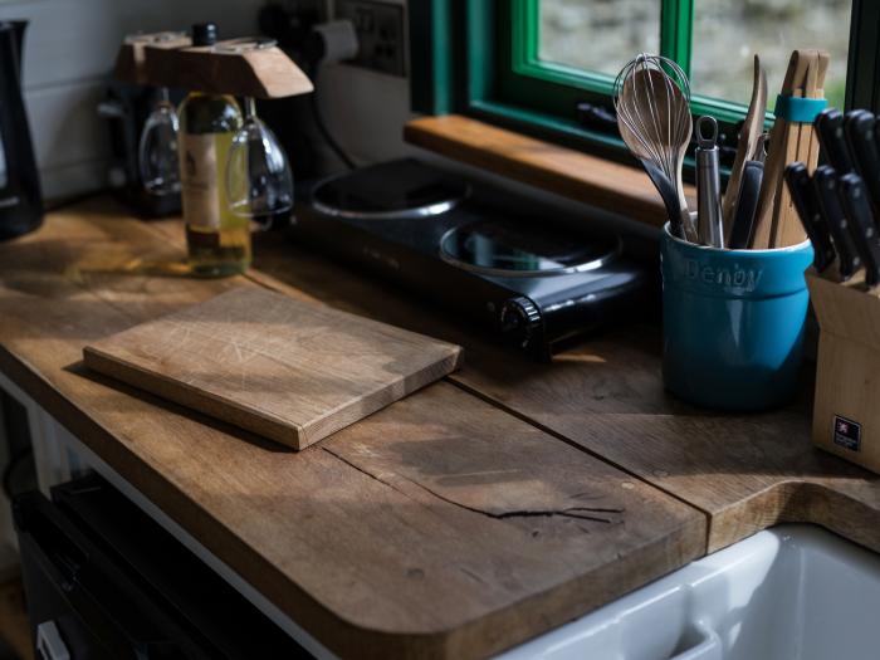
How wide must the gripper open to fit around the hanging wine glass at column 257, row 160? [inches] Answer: Roughly 2.5 inches
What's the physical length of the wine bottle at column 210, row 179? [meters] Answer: Roughly 0.287 meters
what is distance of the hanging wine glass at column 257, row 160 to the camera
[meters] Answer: Roughly 2.196 meters
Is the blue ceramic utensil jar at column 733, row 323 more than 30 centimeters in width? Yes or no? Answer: No
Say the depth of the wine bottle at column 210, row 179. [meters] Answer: Roughly 2.275 meters
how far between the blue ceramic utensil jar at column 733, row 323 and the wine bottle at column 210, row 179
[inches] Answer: Roughly 27.0 inches
